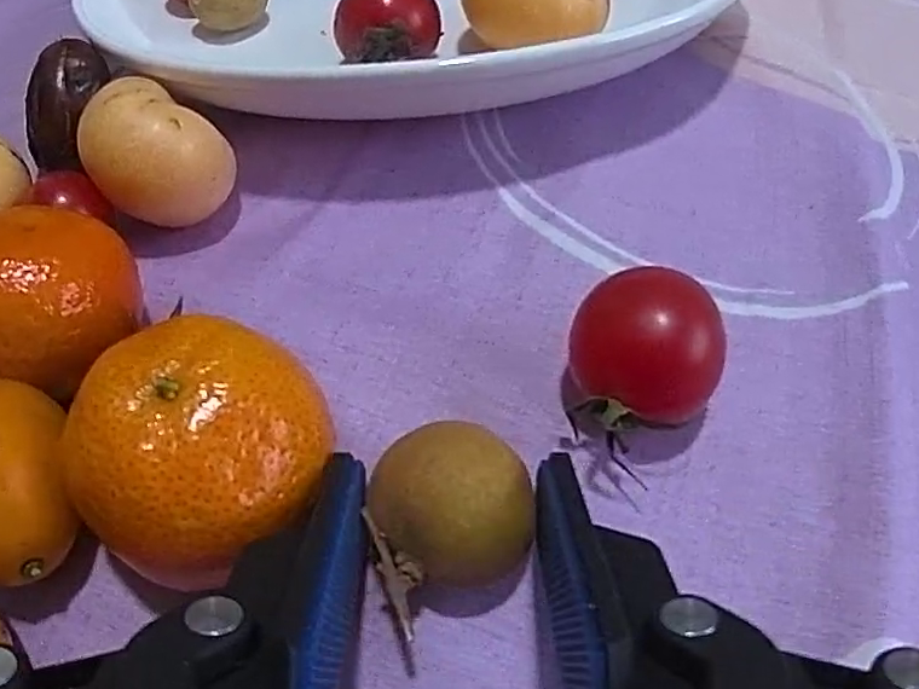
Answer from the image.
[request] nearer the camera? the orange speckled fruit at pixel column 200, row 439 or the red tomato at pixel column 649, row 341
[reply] The orange speckled fruit
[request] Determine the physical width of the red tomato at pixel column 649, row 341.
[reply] 1.2 inches
